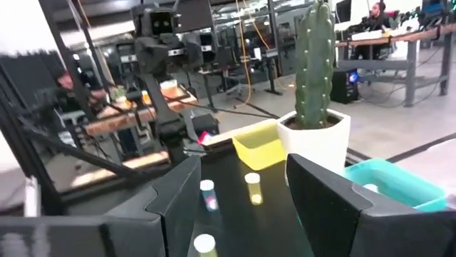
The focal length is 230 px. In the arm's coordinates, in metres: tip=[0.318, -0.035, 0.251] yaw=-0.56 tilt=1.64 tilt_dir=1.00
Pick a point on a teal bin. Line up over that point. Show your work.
Teal bin: at (400, 185)
Where the gripper would land: below the image
Error right in the image ≈ 0.242 m
Error up in the image ≈ 0.240 m
Image right, in the arm's axes = (cos(yaw), sin(yaw)) = (cos(-0.56), sin(-0.56)) = (0.847, -0.531)
Image up, in the arm's axes = (-sin(yaw), cos(yaw)) = (0.531, 0.847)
Move = error right × image right + error up × image up = 0.242 × (0.847, -0.531) + 0.240 × (0.531, 0.847) = (0.332, 0.075) m
Target = tip + move = (0.318, -0.035) + (0.332, 0.075) = (0.650, 0.040) m
Length of the move = √(0.332² + 0.075²) = 0.340 m
Already lined up (within 0.02 m)? 0.340 ≥ 0.02, so no
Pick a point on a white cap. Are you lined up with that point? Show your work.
White cap: at (204, 241)
Where the gripper would land: below the image
Error right in the image ≈ -0.080 m
Error up in the image ≈ 0.168 m
Image right, in the arm's axes = (cos(yaw), sin(yaw)) = (cos(-0.56), sin(-0.56)) = (0.847, -0.531)
Image up, in the arm's axes = (-sin(yaw), cos(yaw)) = (0.531, 0.847)
Move = error right × image right + error up × image up = -0.080 × (0.847, -0.531) + 0.168 × (0.531, 0.847) = (0.021, 0.185) m
Target = tip + move = (0.318, -0.035) + (0.021, 0.185) = (0.339, 0.150) m
Length of the move = √(0.021² + 0.185²) = 0.186 m
Lined up (within 0.02 m)? 0.186 ≥ 0.02, so no
